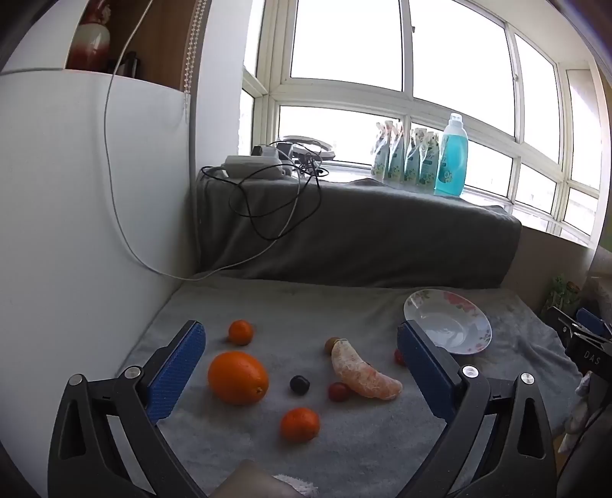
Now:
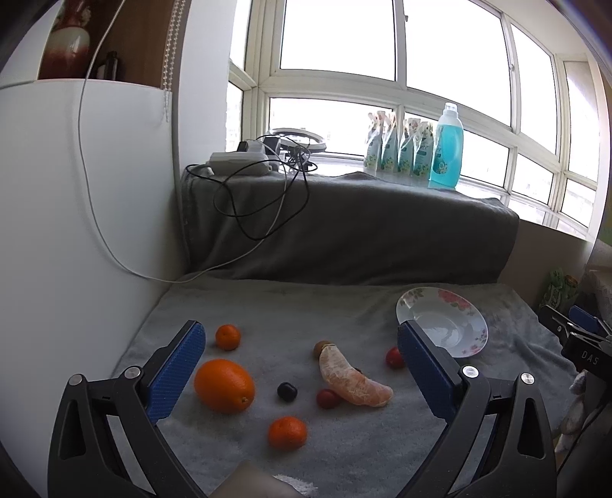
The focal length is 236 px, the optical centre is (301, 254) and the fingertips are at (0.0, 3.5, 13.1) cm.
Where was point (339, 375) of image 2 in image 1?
[351, 368]
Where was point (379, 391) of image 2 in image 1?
[389, 384]
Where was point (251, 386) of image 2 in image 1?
[265, 377]
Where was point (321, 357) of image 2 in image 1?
[333, 351]
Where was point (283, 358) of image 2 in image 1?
[294, 354]
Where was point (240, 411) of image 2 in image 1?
[254, 402]
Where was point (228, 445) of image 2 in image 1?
[240, 437]
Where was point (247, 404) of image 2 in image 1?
[261, 395]
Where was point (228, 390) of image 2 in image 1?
[242, 380]
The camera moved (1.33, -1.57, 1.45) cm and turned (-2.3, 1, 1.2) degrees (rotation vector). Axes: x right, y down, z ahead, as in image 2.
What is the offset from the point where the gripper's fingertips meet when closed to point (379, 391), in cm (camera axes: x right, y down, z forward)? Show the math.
Match in image 1: (389, 384)
Lens distortion: large, but it mostly cancels out here
With the camera's turn undone = (389, 384) rotated by (2.3, -1, -1.2) degrees = (385, 369)
Shift in y = 369 − 391 = -22 px
Pixels from centre = 369 − 254 = 115 px
Depth = (focal length × move down − pixels from centre × move ahead) ÷ shift = (236 × (-1.57) − 115 × 1.45) ÷ (-22) = (-370.52 − 166.75) ÷ (-22) = -537.27 ÷ (-22) = 24.4 cm
Right of the camera ≈ 9.6 cm
Down from the camera ≈ 16.8 cm
From the fingertips = (right, down, depth) − fingertips = (9.6, 16.8, 24.4) − (0.0, 3.5, 13.1) = (9.6, 13.3, 11.3) cm
If I closed now, would that point be between the fingertips? no
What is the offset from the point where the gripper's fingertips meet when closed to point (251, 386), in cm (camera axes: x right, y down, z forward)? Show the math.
Match in image 1: (265, 377)
Lens distortion: too large to triangulate
Estimated depth ≈ 22.2 cm
Right of the camera ≈ -5.4 cm
Down from the camera ≈ 14.2 cm
From the fingertips = (right, down, depth) − fingertips = (-5.4, 14.2, 22.2) − (0.0, 3.5, 13.1) = (-5.4, 10.7, 9.1) cm
If I closed now, would that point be between the fingertips? no
